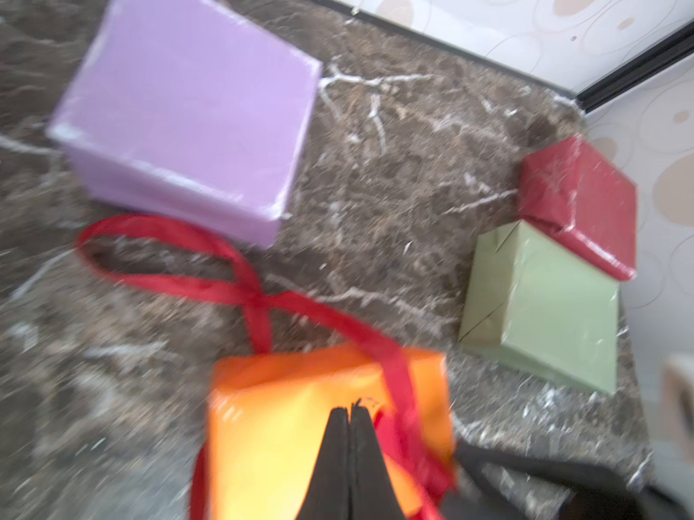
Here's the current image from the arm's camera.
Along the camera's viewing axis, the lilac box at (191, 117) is 7.3 inches out.
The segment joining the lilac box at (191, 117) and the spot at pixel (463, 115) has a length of 13.7 inches.
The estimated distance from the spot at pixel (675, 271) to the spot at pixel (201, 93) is 27.0 inches.
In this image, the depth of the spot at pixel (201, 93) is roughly 7.4 inches.
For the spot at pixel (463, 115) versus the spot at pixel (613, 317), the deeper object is the spot at pixel (463, 115).
